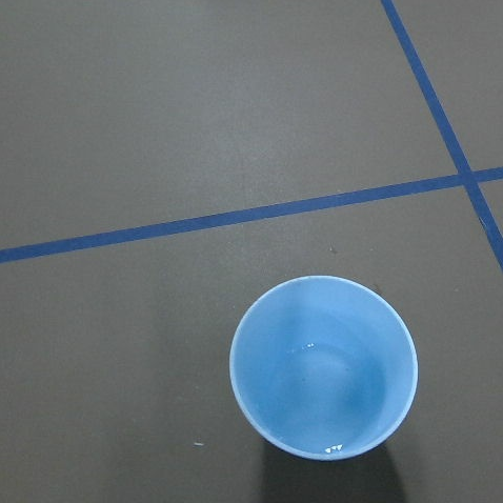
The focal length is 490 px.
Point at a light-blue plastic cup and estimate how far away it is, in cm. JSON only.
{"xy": [323, 366], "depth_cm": 27.7}
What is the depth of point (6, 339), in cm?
29.6
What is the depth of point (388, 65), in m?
0.408
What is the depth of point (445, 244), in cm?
32.4
